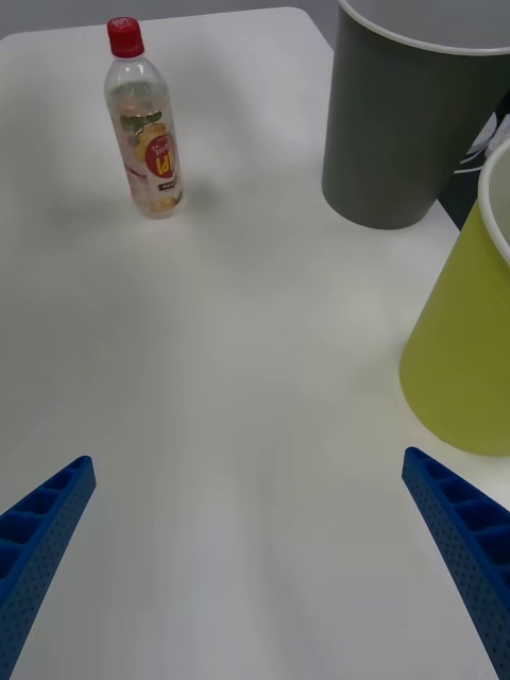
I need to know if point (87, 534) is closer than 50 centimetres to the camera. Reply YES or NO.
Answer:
YES
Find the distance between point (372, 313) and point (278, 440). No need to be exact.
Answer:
19 centimetres
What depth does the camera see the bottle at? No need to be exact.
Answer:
43 centimetres
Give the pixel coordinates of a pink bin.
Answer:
Pink bin not found
